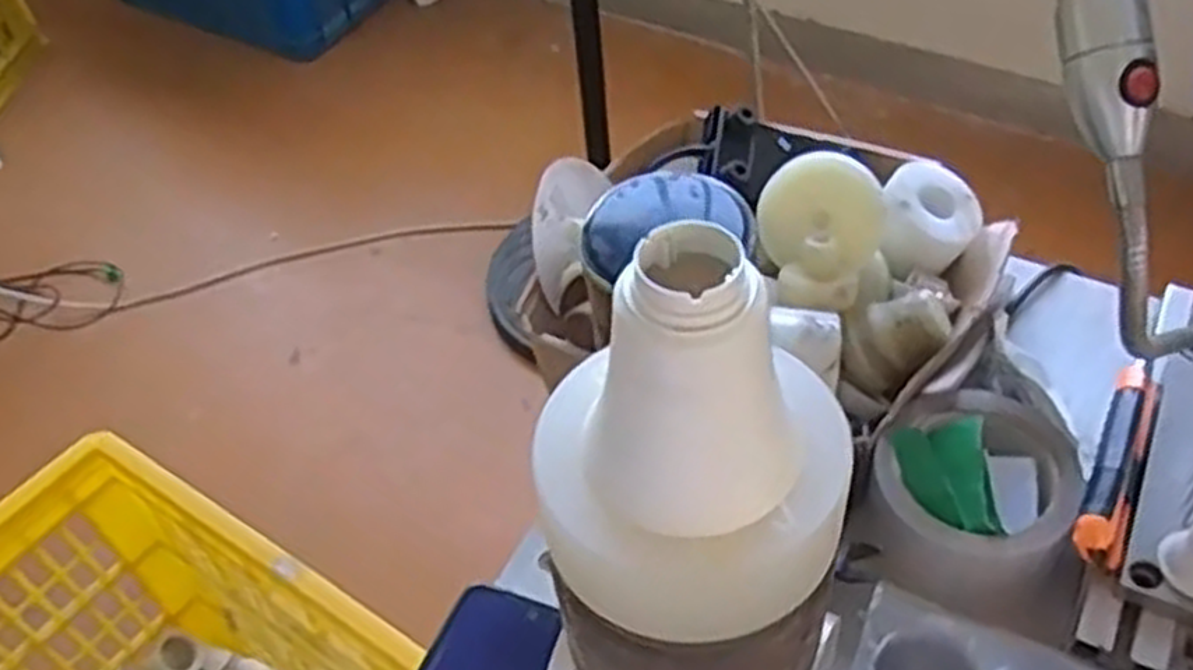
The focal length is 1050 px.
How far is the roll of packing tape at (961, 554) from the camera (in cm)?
51.9
